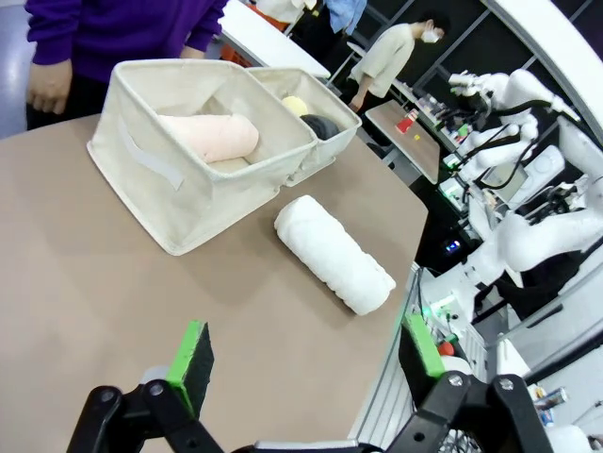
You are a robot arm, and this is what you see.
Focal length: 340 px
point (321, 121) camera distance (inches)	25.5
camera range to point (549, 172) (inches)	123.9
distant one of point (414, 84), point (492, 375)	point (414, 84)
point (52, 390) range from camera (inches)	8.9
